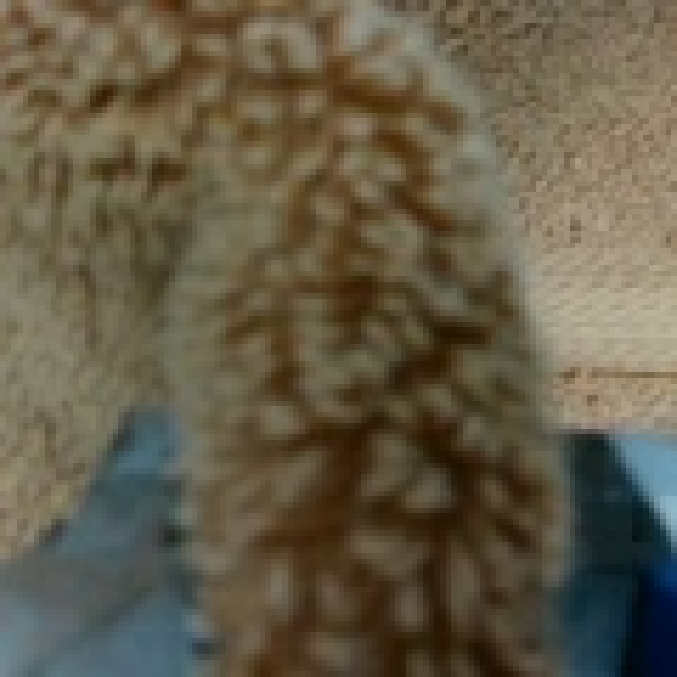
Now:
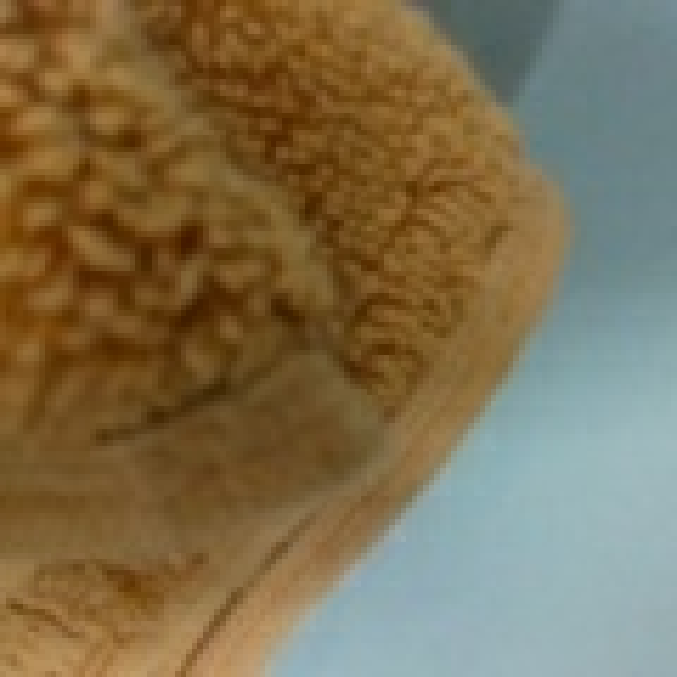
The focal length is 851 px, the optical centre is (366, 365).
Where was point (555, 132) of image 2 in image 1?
out of view
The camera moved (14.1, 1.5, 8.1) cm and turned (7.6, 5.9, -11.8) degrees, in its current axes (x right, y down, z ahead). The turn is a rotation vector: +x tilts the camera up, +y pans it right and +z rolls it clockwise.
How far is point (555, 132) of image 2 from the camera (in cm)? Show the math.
In image 1: out of view, so can't triangulate
Depth ≈ 9.5 cm
